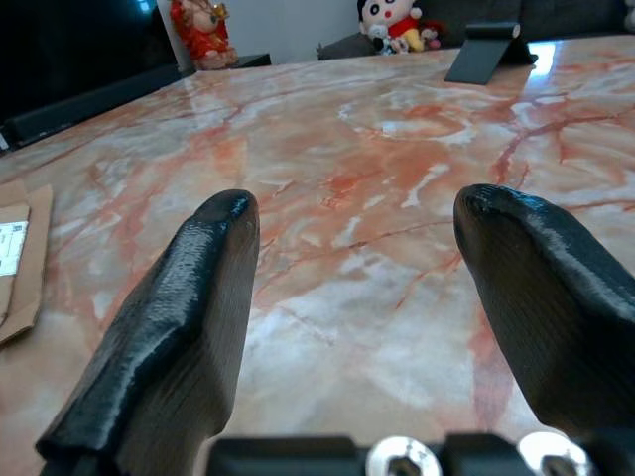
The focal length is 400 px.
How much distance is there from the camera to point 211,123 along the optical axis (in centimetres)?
50.7

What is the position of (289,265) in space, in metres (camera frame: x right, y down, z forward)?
(-0.017, 0.018, 0.235)

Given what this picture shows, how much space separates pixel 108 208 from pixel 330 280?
231mm

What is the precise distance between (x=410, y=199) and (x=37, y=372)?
9.15 inches

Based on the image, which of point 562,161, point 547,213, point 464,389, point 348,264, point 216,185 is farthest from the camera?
point 216,185

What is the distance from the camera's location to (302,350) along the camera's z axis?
181 mm

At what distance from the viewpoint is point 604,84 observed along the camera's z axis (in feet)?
1.280

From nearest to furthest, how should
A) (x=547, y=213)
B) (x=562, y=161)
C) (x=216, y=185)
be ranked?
(x=547, y=213)
(x=562, y=161)
(x=216, y=185)

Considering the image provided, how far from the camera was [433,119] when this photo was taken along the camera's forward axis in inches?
15.28

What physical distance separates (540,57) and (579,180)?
1.081ft

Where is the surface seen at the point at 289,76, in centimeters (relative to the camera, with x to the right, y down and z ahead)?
(-4.8, -26.0, 66.1)

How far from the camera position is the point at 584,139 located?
302mm

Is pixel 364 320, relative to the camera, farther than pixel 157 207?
No

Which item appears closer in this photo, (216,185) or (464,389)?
(464,389)

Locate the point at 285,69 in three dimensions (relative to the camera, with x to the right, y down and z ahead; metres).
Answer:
(-0.059, -0.292, 0.711)

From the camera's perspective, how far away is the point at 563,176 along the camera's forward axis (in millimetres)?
264

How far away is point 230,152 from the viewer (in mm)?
409

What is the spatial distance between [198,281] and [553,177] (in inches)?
10.69

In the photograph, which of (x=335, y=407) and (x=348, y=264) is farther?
(x=348, y=264)

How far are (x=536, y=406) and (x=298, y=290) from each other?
15.3 cm

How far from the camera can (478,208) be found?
8.4cm

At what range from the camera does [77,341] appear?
21.1cm

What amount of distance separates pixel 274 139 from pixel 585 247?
37.8cm
